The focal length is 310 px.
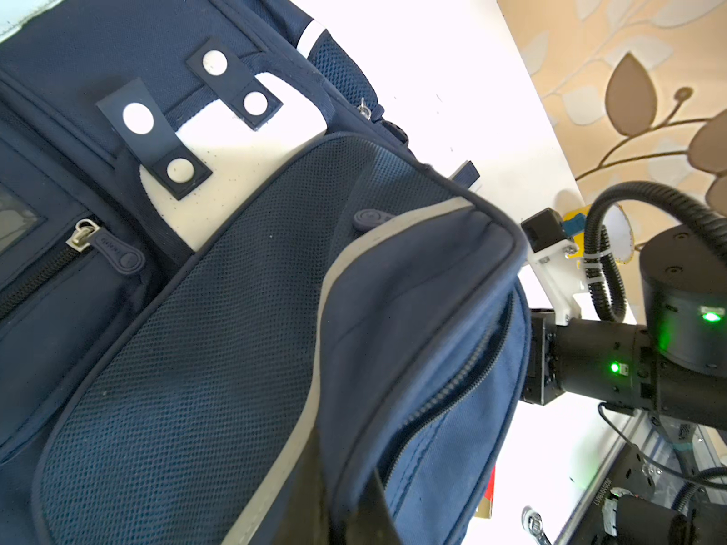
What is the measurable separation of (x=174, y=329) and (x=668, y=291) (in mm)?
275

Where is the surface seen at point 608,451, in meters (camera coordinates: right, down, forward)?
(0.329, 0.227, 0.442)

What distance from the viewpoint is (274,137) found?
19.2cm

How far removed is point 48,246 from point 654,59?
706 millimetres

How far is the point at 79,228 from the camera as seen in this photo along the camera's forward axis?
0.479 ft

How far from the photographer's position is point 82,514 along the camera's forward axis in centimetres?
11.9

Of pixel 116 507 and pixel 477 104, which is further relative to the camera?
pixel 477 104

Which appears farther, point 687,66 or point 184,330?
point 687,66

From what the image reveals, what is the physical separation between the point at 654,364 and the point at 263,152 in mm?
299

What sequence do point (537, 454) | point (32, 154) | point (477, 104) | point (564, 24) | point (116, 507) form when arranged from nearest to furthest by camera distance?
point (116, 507) → point (32, 154) → point (537, 454) → point (477, 104) → point (564, 24)

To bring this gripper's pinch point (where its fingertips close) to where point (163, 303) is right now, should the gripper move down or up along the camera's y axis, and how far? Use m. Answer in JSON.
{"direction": "up", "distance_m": 0.035}

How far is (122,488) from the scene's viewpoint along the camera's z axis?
0.405 feet

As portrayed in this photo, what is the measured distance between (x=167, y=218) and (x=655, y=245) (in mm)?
298

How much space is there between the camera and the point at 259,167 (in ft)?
0.600

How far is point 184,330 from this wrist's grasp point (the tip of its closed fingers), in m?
0.098

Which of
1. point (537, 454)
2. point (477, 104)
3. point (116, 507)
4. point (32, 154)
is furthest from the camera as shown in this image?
point (477, 104)

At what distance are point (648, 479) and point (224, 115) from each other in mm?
662

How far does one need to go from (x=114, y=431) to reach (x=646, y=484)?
633mm

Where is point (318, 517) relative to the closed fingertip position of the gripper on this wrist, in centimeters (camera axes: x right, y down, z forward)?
(-0.1, -0.4, -3.5)

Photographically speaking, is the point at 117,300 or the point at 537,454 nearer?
the point at 117,300

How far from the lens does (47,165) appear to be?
0.146 meters

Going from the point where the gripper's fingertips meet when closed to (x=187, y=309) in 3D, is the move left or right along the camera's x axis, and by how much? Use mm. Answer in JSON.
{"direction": "left", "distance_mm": 81}

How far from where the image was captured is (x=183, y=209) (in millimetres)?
160

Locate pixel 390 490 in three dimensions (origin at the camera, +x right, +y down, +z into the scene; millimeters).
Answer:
(9, 68, 102)

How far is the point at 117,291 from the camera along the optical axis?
0.146m

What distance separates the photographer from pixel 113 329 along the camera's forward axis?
0.145 meters

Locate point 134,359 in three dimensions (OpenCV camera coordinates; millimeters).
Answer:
(-108, 38, 135)
